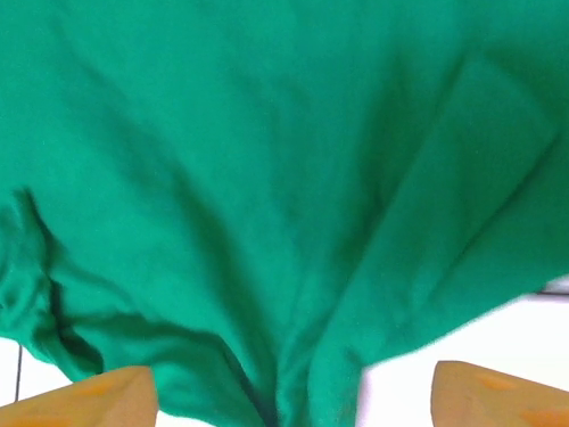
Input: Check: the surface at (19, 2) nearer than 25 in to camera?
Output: Yes.
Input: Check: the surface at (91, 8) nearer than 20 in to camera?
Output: Yes.
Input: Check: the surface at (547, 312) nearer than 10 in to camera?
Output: Yes.
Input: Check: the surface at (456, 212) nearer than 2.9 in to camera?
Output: No.
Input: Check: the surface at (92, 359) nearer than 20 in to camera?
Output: Yes.
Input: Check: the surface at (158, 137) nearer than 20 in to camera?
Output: Yes.
